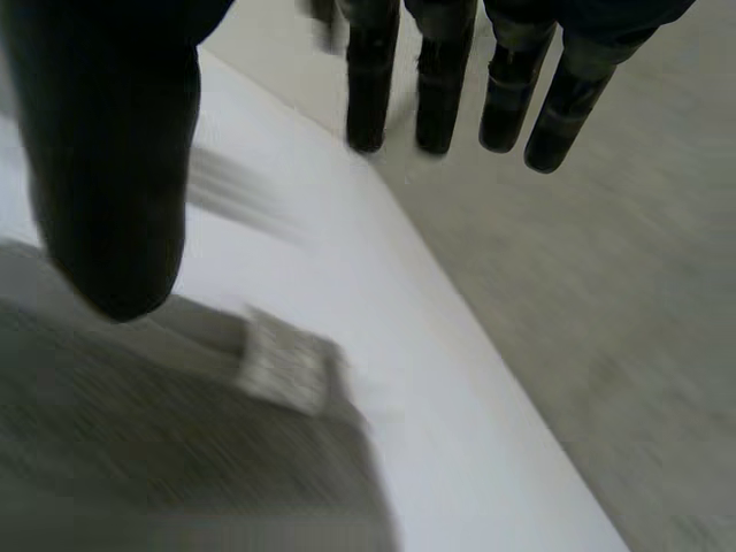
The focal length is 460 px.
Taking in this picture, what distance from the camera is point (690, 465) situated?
50.0 cm

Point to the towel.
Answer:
[162,461]

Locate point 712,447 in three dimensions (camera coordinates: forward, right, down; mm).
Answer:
(492, 382, 193)

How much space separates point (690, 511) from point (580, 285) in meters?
0.280

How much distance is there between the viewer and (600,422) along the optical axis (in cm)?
56.3

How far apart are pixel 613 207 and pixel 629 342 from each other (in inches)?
7.13

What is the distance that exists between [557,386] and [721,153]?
1.153 feet

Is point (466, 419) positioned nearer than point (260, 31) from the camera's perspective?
Yes

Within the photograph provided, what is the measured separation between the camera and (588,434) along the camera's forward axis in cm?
57.0

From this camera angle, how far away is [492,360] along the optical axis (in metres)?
0.631

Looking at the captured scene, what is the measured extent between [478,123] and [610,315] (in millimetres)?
384

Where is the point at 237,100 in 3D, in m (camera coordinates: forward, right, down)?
(0.617, -0.173, -0.235)

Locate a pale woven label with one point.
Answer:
(282, 362)

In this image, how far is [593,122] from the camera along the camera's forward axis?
64.9 centimetres

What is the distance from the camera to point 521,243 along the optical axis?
26.75 inches

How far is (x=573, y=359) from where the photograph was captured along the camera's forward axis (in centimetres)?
60.0

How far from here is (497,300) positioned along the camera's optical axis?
2.242 feet

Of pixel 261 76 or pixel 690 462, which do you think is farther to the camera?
pixel 261 76
